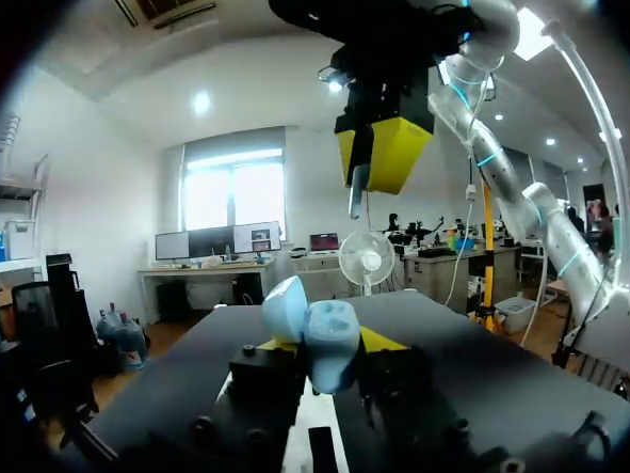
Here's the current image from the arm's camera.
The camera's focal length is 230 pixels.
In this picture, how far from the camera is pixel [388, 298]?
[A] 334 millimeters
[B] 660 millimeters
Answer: [B] 660 millimeters
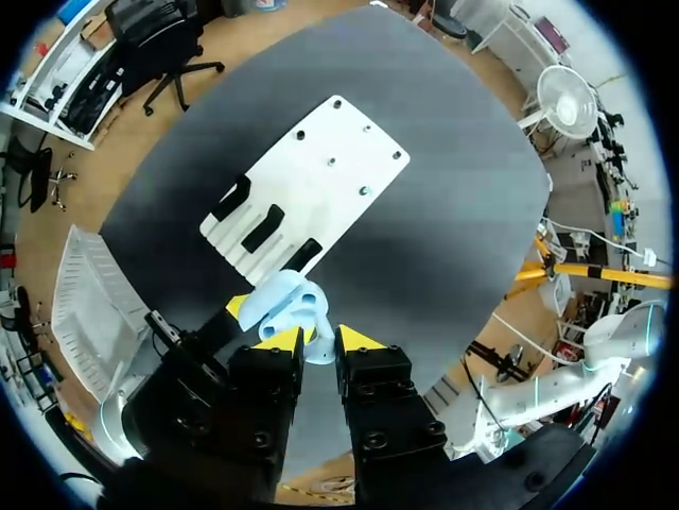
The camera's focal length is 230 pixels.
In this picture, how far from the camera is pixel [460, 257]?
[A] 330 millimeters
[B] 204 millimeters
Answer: [A] 330 millimeters
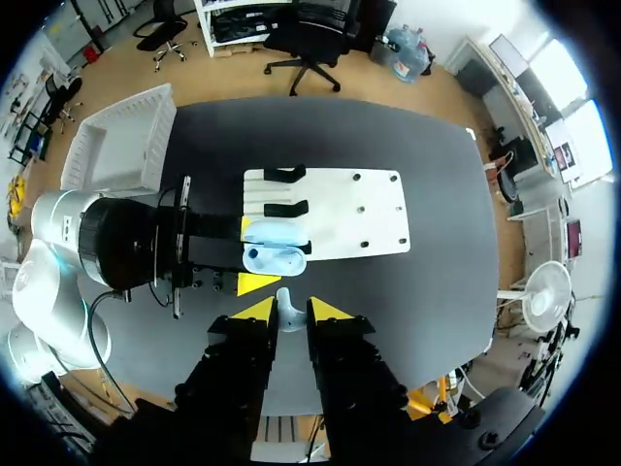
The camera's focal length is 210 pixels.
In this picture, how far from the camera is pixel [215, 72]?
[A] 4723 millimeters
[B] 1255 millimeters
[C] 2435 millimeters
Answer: [B] 1255 millimeters
